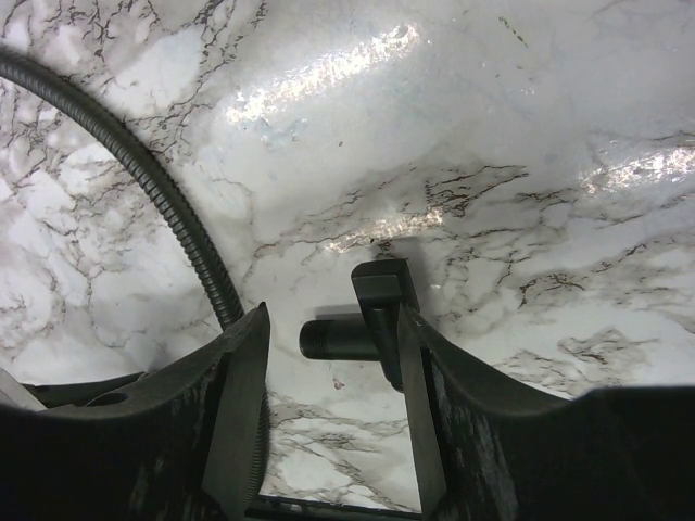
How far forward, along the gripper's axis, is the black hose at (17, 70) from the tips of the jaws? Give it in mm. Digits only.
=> 129
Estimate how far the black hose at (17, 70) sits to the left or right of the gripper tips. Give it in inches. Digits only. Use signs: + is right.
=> -6.2
